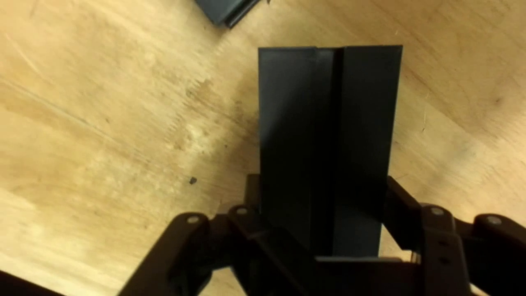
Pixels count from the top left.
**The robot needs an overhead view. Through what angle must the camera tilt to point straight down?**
16°

